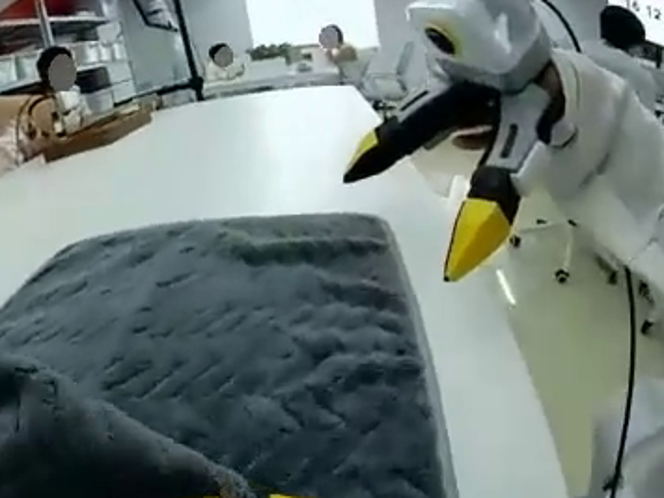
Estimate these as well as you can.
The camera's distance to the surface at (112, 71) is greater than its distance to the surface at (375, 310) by 141.3 inches.
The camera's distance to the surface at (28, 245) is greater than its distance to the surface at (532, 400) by 7.9 inches.
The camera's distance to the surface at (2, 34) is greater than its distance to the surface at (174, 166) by 59.2 inches.
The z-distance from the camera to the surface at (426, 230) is 12.9 inches.
